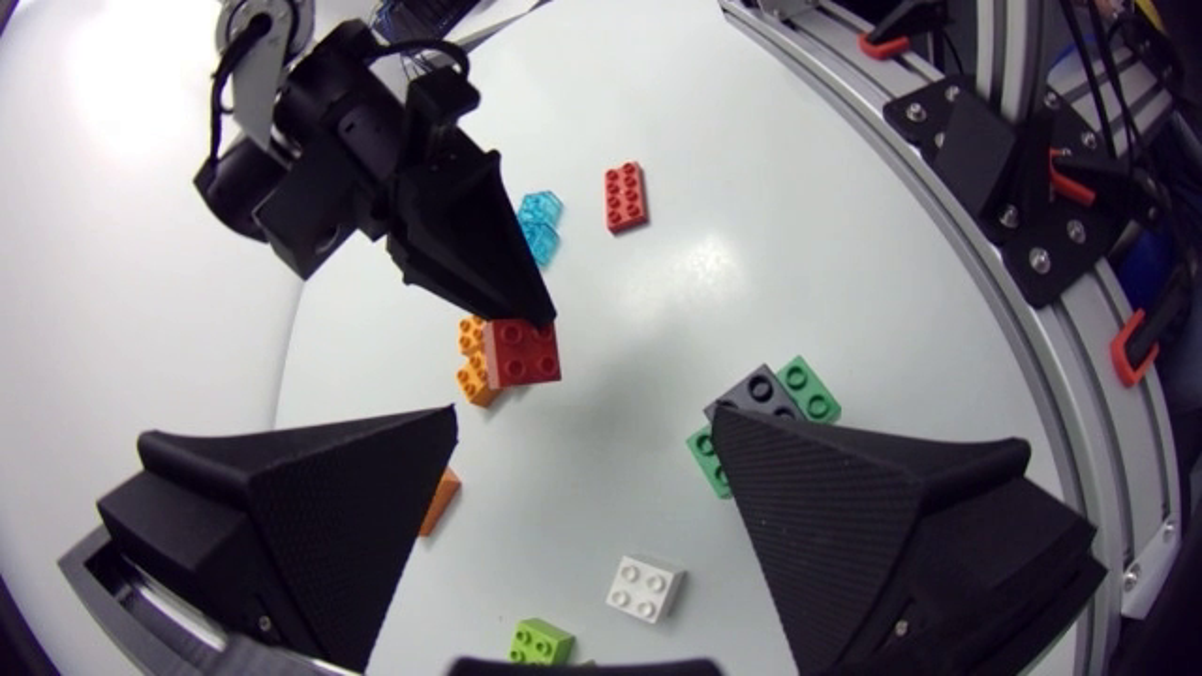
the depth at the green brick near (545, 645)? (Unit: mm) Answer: approx. 192 mm
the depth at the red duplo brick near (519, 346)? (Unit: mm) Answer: approx. 194 mm
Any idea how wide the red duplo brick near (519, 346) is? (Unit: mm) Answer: approx. 33 mm
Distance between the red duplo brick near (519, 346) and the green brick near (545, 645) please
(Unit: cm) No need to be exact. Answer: approx. 18 cm
